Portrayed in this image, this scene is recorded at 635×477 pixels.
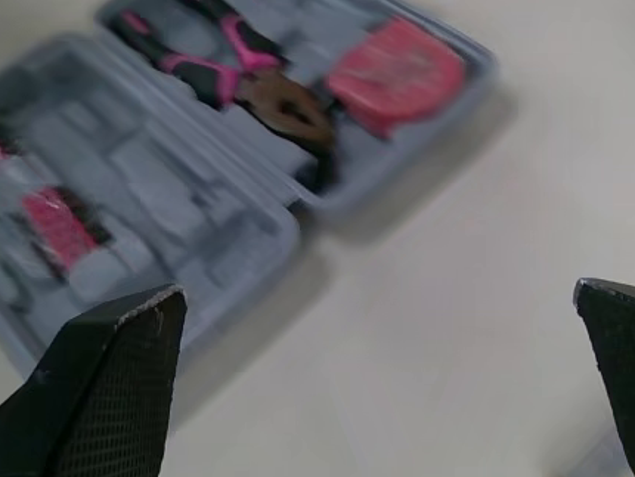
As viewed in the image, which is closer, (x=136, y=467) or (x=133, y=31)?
(x=136, y=467)

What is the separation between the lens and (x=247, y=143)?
271mm

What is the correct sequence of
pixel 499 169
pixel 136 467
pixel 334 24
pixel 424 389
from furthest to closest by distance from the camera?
pixel 334 24
pixel 499 169
pixel 424 389
pixel 136 467

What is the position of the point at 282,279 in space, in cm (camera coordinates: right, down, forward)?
(-1.5, 1.8, 24.4)

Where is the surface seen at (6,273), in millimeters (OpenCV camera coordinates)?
(-138, 16, 258)

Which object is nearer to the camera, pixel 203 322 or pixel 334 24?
pixel 203 322

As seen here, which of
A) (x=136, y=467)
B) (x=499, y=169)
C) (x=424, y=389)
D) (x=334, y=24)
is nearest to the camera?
(x=136, y=467)

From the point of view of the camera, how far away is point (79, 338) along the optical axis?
0.237 feet

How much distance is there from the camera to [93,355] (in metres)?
0.069

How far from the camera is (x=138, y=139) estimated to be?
0.288m

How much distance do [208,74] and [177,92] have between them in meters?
0.018

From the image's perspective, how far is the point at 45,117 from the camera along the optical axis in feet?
1.025

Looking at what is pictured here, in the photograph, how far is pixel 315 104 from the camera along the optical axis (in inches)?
10.98

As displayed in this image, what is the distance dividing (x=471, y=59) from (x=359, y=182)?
0.085 meters

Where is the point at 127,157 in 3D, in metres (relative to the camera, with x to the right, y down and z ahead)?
(-0.091, -0.039, 0.281)

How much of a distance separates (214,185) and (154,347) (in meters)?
0.185

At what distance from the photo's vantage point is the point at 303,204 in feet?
0.825

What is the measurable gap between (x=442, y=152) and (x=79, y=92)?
0.197 m

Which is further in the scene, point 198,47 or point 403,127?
point 198,47

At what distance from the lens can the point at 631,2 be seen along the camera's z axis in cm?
31.1

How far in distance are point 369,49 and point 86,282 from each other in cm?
17.2

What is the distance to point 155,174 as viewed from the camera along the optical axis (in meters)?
0.271

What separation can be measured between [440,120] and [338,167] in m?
0.051
